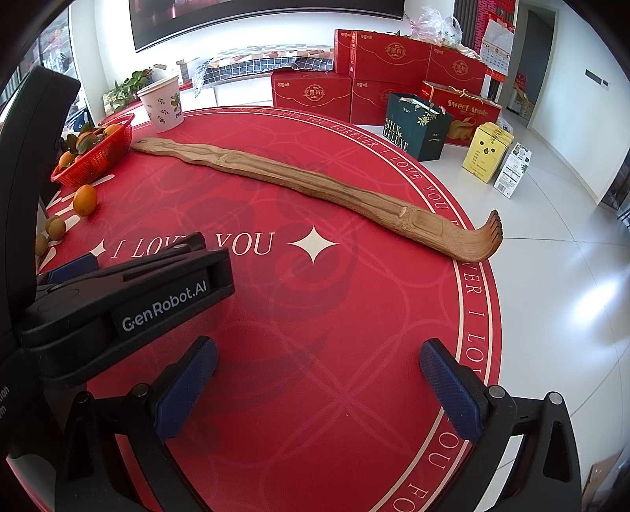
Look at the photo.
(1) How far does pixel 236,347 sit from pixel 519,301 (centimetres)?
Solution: about 81.6 centimetres
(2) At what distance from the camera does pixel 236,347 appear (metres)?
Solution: about 0.110 metres
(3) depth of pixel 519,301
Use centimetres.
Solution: about 56.3 centimetres
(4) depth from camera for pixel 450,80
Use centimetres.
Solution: about 86.0 centimetres
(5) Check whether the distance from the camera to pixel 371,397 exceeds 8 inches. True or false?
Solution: false
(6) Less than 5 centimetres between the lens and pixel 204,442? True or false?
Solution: false
